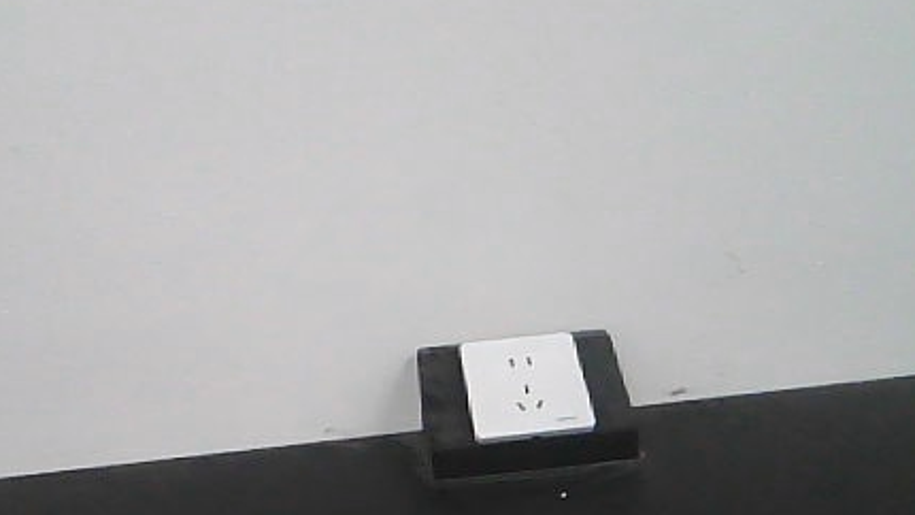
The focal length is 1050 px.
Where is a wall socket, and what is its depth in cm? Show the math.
Pixel: (526, 381)
Endpoints: (470, 393), (584, 380)
Size in the image = sqrt((584 - 470)^2 + (393 - 380)^2) = 115 px
Actual size ≈ 8.4 cm
Distance from the camera = focal length * actual size / size in the image = 1050 * 8.4 / 115 = 76.7 cm
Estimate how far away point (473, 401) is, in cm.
75.4
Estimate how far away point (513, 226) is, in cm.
77.1
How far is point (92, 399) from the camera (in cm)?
78.6
